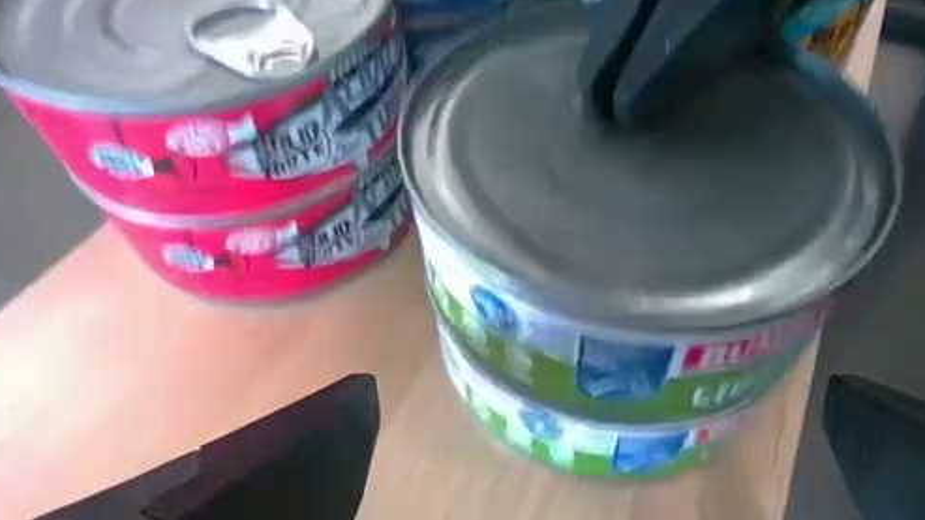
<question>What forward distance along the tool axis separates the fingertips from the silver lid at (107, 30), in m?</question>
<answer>0.046 meters</answer>
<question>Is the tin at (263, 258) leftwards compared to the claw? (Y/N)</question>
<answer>Y</answer>
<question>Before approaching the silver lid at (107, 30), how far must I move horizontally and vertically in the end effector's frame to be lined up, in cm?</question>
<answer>left by 10.7 centimeters and up by 6.4 centimeters</answer>
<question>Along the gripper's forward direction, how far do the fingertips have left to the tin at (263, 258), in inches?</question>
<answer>2.1 inches</answer>
